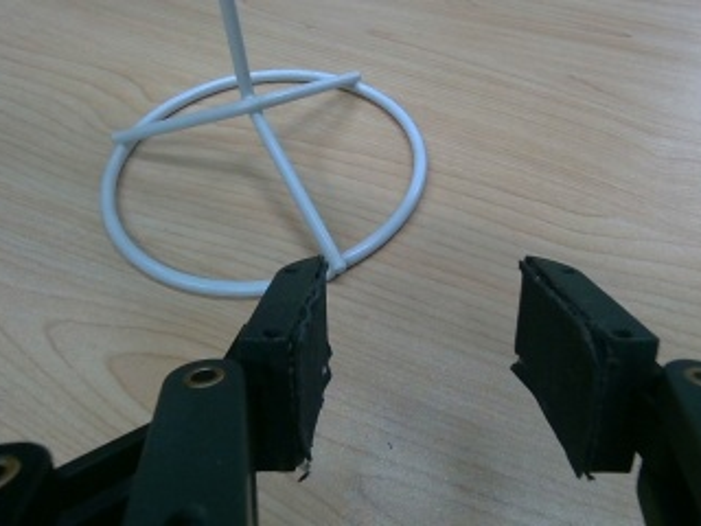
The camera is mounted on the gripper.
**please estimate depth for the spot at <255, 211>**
19.3cm

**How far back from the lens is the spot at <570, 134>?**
21.1cm

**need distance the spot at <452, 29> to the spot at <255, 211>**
17.0cm

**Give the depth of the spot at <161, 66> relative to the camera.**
26.1cm

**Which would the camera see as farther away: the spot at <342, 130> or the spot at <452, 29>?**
The spot at <452, 29>

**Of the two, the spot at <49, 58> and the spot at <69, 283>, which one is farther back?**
The spot at <49, 58>

